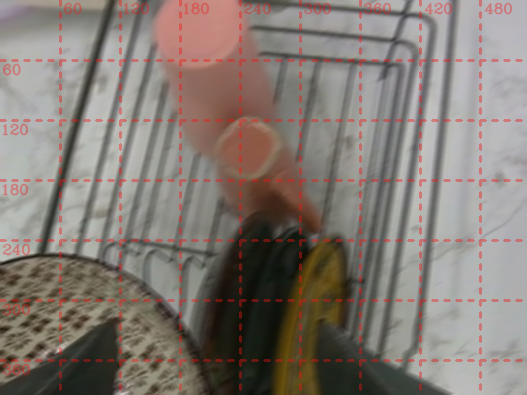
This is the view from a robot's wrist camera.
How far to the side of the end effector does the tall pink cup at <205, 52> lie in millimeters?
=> left 7 mm
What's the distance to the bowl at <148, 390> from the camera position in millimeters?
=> 195 mm
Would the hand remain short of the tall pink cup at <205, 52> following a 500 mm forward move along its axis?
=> nope
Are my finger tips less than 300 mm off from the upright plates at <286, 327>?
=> yep
